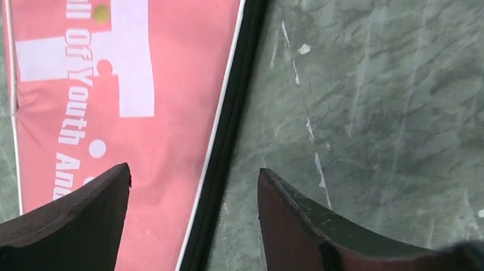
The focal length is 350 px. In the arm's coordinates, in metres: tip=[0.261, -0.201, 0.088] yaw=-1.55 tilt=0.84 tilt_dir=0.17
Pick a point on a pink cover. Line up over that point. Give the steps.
Pink cover: pixel (123, 8)
Spot straight below the gripper: (216, 155)
Offset right in the image ≈ -0.060 m
Offset up in the image ≈ 0.093 m
Image right, in the arm's axes = (cos(yaw), sin(yaw)) = (cos(-1.55), sin(-1.55)) = (0.021, -1.000)
Image up, in the arm's axes = (-sin(yaw), cos(yaw)) = (1.000, 0.021)
Move = offset right · image right + offset up · image up = -0.060 · (0.021, -1.000) + 0.093 · (1.000, 0.021) = (0.092, 0.062) m
New position = tip + move = (0.261, -0.201) + (0.092, 0.062) = (0.353, -0.139) m
Length of the move = √(0.092² + 0.062²) = 0.111 m
Lined up before moving (within 0.02 m)? 0.111 ≥ 0.02, so no
